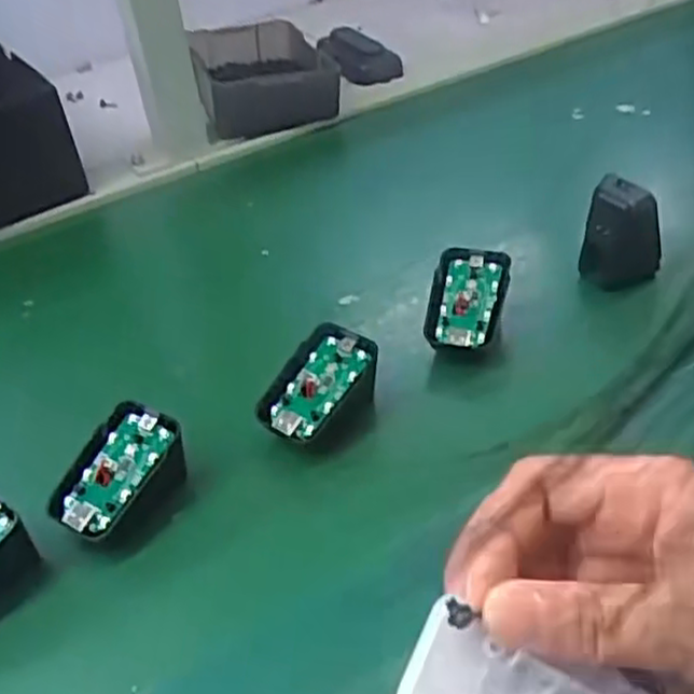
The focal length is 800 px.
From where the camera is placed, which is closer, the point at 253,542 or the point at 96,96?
the point at 253,542

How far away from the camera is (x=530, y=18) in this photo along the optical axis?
96.0 centimetres

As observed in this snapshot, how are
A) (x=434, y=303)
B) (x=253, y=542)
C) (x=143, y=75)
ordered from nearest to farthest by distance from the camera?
(x=253, y=542) < (x=434, y=303) < (x=143, y=75)

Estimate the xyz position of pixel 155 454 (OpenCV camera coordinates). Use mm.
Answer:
(-95, 53, 397)

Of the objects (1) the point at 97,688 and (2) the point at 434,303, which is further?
(2) the point at 434,303

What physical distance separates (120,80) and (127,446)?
45.8 centimetres

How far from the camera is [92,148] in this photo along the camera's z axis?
0.75 metres

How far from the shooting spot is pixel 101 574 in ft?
1.26

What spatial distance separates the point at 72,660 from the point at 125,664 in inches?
1.00

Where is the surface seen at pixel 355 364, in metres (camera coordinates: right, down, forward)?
(0.004, 0.010, 0.435)

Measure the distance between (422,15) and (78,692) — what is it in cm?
76.5

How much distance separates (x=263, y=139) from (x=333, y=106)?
68 mm

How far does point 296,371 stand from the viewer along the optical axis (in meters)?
0.44

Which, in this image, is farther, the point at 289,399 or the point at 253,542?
the point at 289,399

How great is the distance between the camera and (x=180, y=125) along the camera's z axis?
65.3 centimetres

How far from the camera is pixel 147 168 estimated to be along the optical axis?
0.65 metres

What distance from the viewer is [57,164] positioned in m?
0.60

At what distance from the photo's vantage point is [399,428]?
0.45 metres

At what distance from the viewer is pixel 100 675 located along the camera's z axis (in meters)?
0.35

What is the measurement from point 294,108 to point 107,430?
0.37 m

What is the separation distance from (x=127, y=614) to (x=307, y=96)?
46.0 cm

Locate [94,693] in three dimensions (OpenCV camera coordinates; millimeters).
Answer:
(-108, 148, 344)

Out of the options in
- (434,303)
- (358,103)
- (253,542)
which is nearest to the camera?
(253,542)
